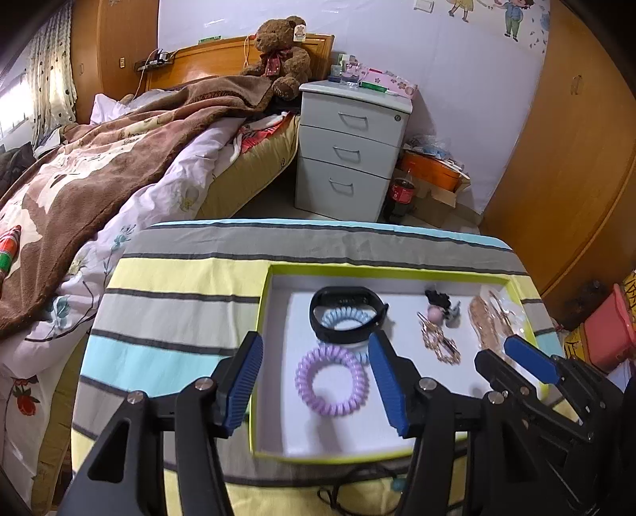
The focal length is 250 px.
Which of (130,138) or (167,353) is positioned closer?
(167,353)

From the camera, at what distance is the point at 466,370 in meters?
0.184

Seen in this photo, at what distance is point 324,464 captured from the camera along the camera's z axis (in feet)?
0.439

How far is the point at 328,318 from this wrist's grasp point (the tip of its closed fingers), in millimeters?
73

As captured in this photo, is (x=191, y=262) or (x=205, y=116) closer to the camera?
(x=191, y=262)

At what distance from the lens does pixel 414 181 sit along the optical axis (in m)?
1.003

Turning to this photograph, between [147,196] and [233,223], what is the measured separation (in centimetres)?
27.2

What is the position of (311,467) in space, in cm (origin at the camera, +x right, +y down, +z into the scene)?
(-0.2, 13.6, 13.2)

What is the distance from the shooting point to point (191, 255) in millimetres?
241

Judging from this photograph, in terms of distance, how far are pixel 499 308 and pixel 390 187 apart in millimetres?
911

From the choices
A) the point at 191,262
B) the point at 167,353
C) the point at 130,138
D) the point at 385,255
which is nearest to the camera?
the point at 167,353

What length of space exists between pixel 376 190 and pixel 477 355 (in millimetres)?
885

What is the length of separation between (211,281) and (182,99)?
41.54 inches

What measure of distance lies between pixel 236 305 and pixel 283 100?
0.933m

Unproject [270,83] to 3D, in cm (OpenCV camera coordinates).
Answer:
(-18.0, -79.3, 77.7)

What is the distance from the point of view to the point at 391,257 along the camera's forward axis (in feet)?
0.878

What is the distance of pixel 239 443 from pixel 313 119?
3.062 feet

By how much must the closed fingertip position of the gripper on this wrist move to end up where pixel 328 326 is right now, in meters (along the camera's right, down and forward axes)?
(0.012, 0.008, 0.067)

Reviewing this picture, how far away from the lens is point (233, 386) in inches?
3.05

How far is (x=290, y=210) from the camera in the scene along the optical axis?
3.600 feet

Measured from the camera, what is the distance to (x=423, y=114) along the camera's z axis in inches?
37.35

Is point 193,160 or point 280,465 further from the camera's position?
point 193,160

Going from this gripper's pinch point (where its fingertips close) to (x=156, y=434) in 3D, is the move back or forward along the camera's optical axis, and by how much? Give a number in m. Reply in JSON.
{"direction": "back", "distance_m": 0.073}

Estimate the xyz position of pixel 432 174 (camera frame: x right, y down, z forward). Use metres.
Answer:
(0.548, -0.461, 0.968)

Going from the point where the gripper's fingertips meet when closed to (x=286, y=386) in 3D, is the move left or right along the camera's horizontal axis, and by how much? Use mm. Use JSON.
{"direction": "left", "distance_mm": 21}

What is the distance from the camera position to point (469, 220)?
4.112 feet

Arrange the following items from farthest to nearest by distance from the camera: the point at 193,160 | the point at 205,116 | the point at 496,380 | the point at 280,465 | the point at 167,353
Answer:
the point at 205,116
the point at 193,160
the point at 167,353
the point at 280,465
the point at 496,380
